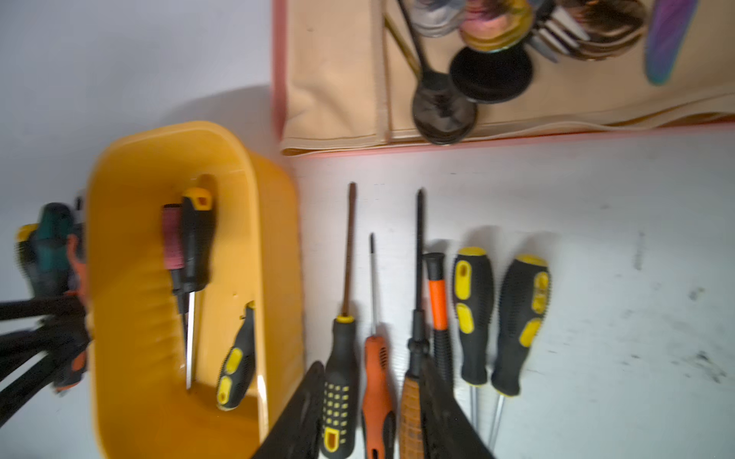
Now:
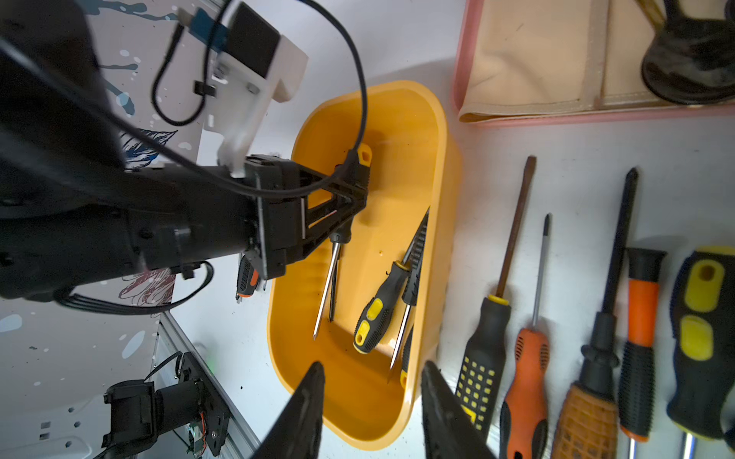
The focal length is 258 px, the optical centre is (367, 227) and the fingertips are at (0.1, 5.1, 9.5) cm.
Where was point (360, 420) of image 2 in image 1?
out of view
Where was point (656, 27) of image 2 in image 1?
[416, 75]
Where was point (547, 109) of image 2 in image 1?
[353, 143]
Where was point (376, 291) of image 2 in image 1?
[234, 340]
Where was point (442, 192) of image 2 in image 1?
[263, 230]
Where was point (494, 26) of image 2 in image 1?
[300, 60]
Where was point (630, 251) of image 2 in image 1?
[426, 258]
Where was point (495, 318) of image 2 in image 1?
[343, 337]
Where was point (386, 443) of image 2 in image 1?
out of view
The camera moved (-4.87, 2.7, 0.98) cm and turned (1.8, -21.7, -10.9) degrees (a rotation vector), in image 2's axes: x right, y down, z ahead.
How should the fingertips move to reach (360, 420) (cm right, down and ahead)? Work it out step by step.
Match in image 1: out of view, so can't triangulate
Depth ≈ 19.0 cm
Right of the camera ≈ -0.5 cm
Down from the camera ≈ 13.3 cm
From the fingertips = (right, down, depth) − fingertips = (-0.5, 13.3, 19.0) − (0.1, 5.1, 9.5) = (-0.6, 8.2, 9.5) cm
Between the fingers? no
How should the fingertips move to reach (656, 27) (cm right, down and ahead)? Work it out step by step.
Match in image 1: (416, 75)
Lens distortion: small
With the camera's turn undone = (416, 75) rotated by (-1.8, 21.7, 10.9) degrees = (563, 83)
Disparity in x = 563 − 656 = -93 px
Pixels from centre = 563 − 367 = 196 px
Depth = (focal length × move right − pixels from centre × move ahead) ÷ disparity = (258 × (-4.87) − 196 × 0.98) ÷ (-93) = (-1256.46 − 192.08) ÷ (-93) = -1448.54 ÷ (-93) = 15.6 cm
Right of the camera ≈ 17.6 cm
Down from the camera ≈ -11.4 cm
From the fingertips = (right, down, depth) − fingertips = (17.6, -11.4, 15.6) − (0.1, 5.1, 9.5) = (17.5, -16.5, 6.1) cm
Between the fingers? no
